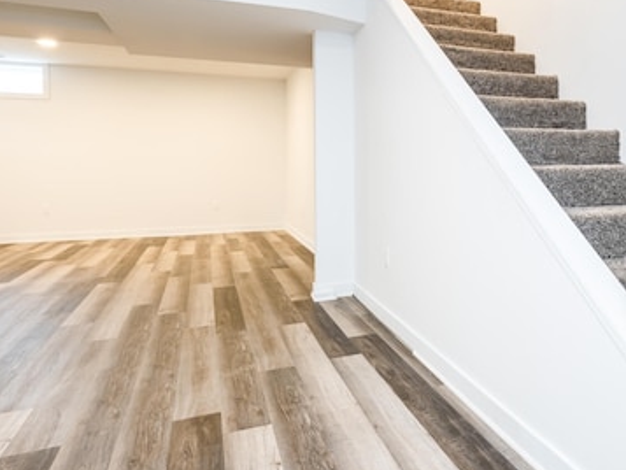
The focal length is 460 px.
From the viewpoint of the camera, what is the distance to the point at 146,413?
205 cm

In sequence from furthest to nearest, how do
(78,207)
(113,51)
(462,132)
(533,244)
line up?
(78,207)
(113,51)
(462,132)
(533,244)

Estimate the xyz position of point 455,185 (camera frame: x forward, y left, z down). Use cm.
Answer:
(184, -61, -21)

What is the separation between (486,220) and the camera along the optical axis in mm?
1615

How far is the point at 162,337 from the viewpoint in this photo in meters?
2.89

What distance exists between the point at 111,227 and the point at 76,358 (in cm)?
454

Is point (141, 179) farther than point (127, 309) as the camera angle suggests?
Yes

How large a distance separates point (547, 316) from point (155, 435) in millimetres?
1438

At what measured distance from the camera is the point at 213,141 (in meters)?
6.95

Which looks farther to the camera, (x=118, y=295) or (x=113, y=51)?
(x=113, y=51)

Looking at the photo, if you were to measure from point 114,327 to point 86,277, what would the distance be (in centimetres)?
162

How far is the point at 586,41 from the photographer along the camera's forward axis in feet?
7.49

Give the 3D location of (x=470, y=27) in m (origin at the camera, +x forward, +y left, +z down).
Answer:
(3.13, -1.19, -1.57)

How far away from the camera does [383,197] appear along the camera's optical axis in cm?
278

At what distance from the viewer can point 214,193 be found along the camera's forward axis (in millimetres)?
7070

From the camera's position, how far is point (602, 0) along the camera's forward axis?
2.15 metres

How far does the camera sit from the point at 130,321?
10.5ft

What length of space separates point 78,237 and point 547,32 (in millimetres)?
6329

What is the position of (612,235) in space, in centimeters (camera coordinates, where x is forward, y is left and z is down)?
(163, -119, 1)

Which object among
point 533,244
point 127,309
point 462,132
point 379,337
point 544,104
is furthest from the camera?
point 127,309

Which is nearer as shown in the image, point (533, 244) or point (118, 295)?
point (533, 244)

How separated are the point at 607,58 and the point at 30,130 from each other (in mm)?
6801

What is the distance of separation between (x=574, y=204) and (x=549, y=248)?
0.78 m
